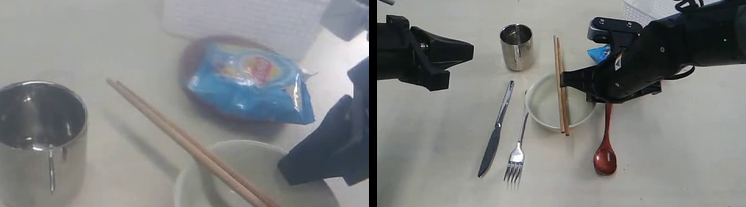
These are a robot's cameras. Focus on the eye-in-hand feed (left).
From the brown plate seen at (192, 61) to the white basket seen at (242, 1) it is 109 millimeters.
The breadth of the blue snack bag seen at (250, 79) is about 126 millimeters.
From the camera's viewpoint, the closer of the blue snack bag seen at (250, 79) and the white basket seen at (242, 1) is the blue snack bag.
